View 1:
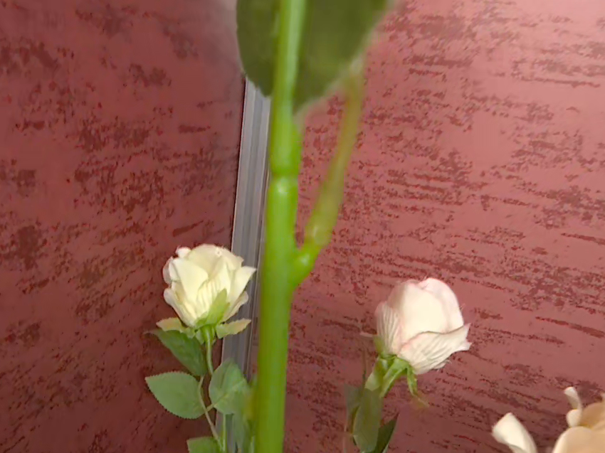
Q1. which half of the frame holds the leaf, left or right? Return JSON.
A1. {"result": "left"}

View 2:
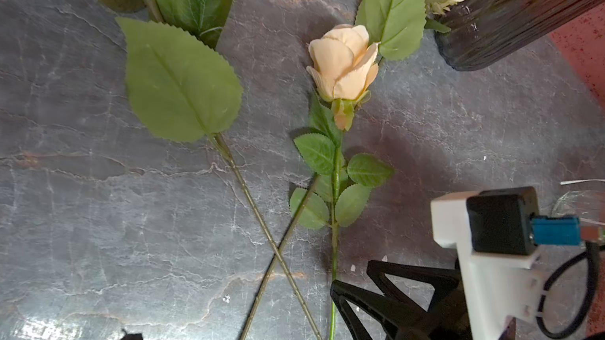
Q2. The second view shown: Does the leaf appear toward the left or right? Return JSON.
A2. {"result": "left"}

